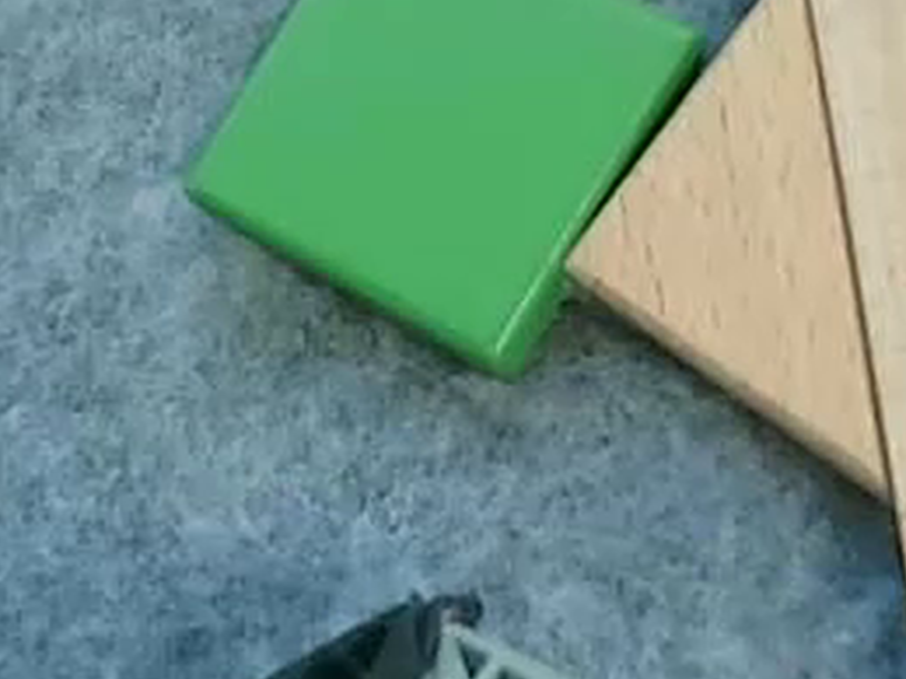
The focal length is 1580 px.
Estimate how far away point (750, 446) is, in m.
0.144
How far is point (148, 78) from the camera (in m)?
0.166
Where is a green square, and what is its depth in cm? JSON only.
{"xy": [442, 113], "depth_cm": 14.5}
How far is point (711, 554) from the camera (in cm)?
14.3
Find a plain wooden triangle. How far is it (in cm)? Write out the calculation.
Pixel: (750, 243)
Edge pixels: (568, 270), (840, 225)
Apparent size = sqrt((840 - 568)**2 + (270 - 225)**2) = 276 px
Real size ~ 2.4 cm
Distance from the camera = focal length * real size / apparent size = 1580 * 2.4 / 276 = 13.7 cm
